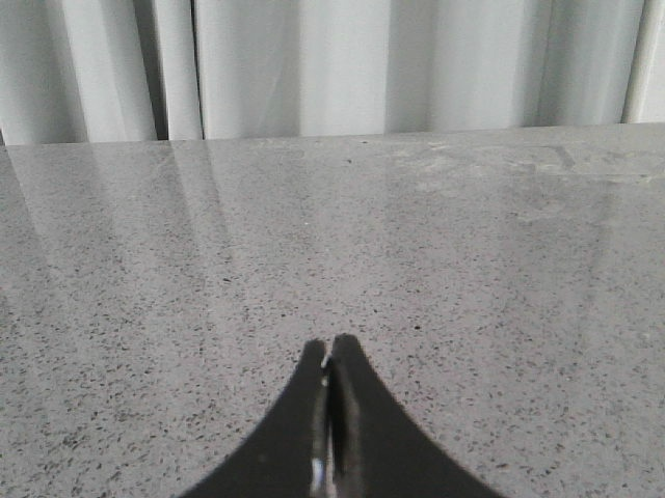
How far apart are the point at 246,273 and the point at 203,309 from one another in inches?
1.83

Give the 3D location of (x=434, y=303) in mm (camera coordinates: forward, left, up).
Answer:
(294, -61, -38)

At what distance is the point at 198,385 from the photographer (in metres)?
0.24

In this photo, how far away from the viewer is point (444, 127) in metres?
0.66

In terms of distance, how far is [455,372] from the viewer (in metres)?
0.24

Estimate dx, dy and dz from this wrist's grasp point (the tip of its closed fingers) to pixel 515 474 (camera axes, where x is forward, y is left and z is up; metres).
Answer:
(0.074, -0.066, -0.056)

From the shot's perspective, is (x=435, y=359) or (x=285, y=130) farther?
(x=285, y=130)

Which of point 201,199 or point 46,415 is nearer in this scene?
point 46,415

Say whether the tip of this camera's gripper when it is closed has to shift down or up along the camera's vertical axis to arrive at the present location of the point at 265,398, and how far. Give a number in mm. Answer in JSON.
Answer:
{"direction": "down", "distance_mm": 41}

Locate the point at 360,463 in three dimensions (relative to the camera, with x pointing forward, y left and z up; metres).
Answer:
(0.068, -0.004, -0.030)

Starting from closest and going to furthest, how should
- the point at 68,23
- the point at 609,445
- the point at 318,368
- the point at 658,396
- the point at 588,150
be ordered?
the point at 318,368 → the point at 609,445 → the point at 658,396 → the point at 588,150 → the point at 68,23

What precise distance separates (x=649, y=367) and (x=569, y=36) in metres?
0.51

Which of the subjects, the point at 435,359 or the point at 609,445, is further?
the point at 435,359

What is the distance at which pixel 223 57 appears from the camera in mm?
609

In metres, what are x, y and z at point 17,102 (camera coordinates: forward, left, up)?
(0.641, 0.387, 0.168)

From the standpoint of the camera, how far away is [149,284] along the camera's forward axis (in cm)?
32.6

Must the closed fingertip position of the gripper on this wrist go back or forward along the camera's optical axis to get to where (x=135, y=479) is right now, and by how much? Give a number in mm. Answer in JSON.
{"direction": "forward", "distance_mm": 78}

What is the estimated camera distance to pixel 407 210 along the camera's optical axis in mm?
423

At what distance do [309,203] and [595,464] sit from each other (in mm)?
299

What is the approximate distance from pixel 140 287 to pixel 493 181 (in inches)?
12.79

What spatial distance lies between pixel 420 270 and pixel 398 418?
255 millimetres

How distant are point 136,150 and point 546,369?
53.0cm

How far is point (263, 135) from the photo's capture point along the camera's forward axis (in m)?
0.67

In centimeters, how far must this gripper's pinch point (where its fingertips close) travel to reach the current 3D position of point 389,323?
16.6

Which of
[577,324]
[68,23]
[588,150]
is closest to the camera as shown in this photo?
[577,324]

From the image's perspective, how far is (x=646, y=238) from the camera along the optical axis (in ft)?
1.18

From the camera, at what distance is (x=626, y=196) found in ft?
1.41
